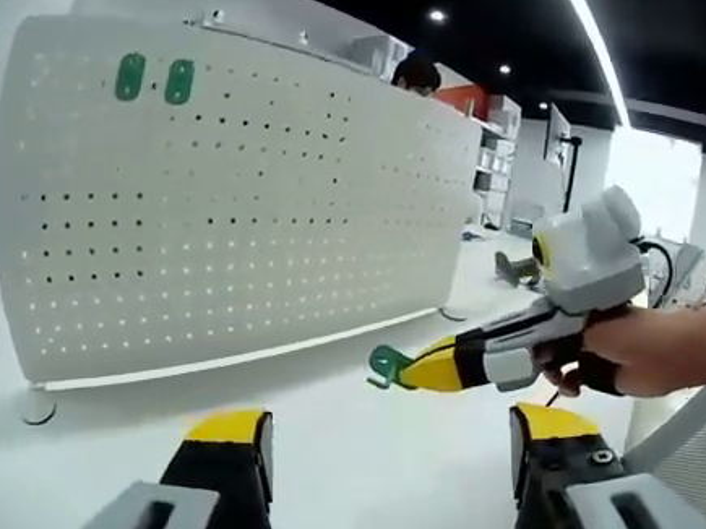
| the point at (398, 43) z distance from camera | 267.5 centimeters |
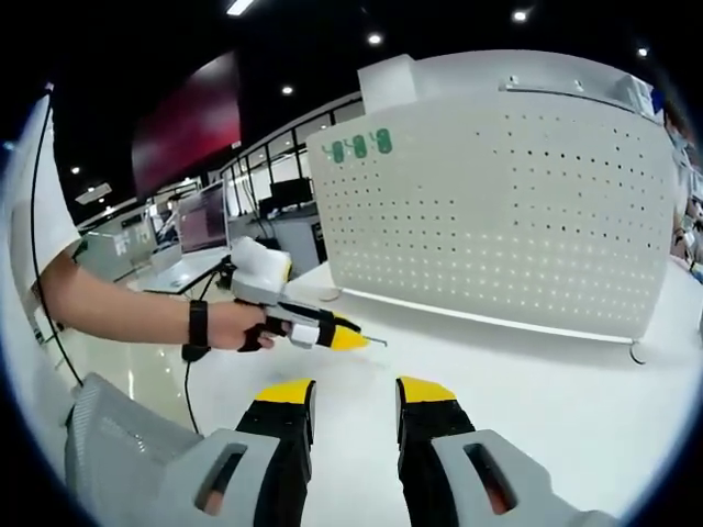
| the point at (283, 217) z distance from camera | 256.6 centimeters |
